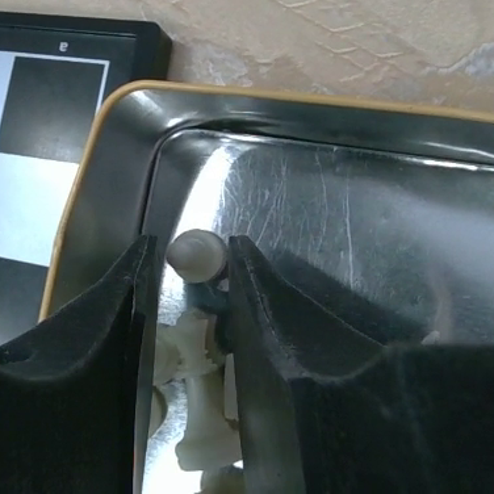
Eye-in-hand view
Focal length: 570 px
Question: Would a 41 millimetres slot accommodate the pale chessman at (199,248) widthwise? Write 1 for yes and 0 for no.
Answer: 1

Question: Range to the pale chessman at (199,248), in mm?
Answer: 169 millimetres

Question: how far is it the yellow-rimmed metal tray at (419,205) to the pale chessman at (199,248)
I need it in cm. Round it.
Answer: 6 centimetres

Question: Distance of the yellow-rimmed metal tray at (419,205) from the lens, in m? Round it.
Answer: 0.16 metres

